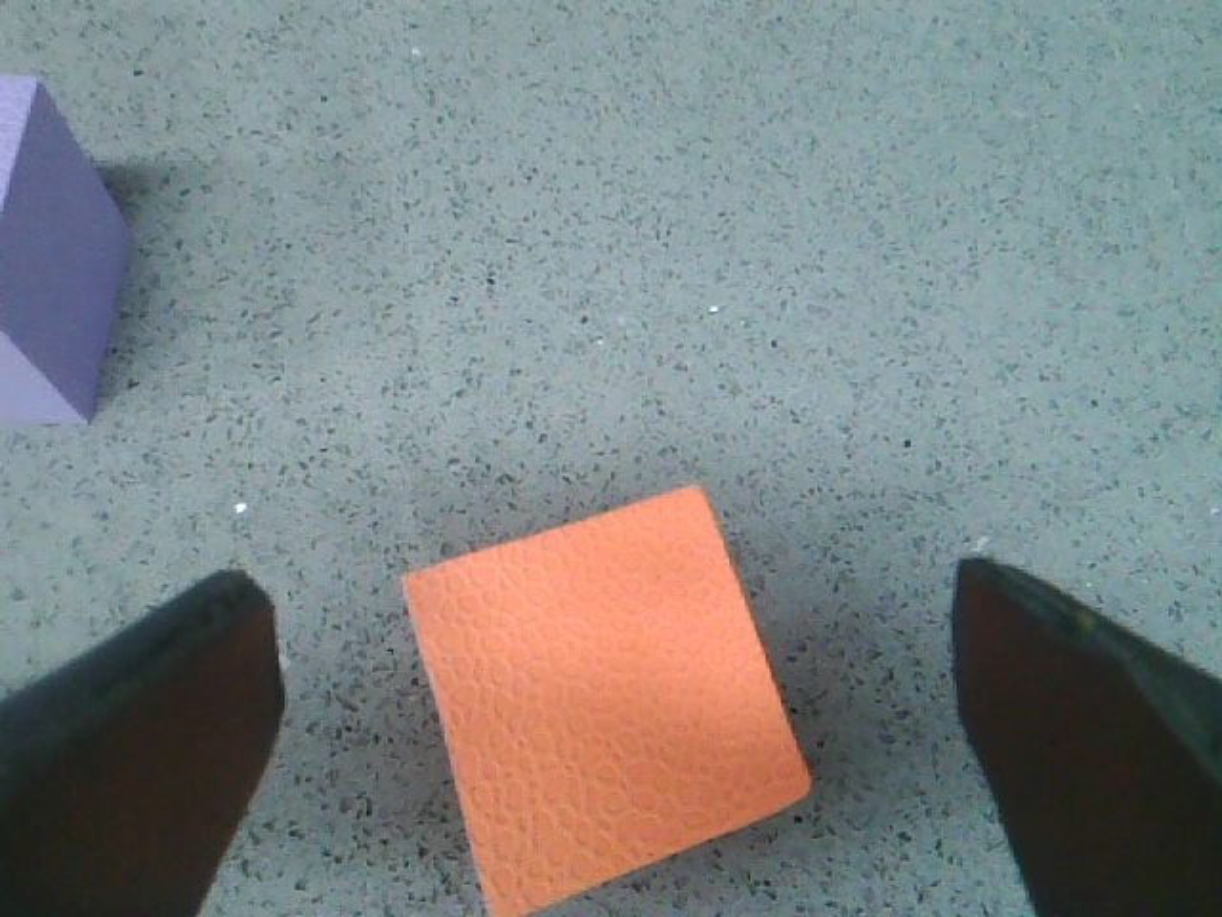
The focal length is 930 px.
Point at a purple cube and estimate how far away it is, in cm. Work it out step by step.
Position in the image: (65, 239)
Edge pixels: (64, 125), (64, 423)
Size in pixels = 423 - 125 = 298 px
Real size ≈ 7.1 cm
Depth = focal length * real size / size in pixels = 930 * 7.1 / 298 = 22.2 cm
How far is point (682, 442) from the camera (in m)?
0.253
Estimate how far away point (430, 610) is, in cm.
16.8
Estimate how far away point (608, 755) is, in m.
0.160
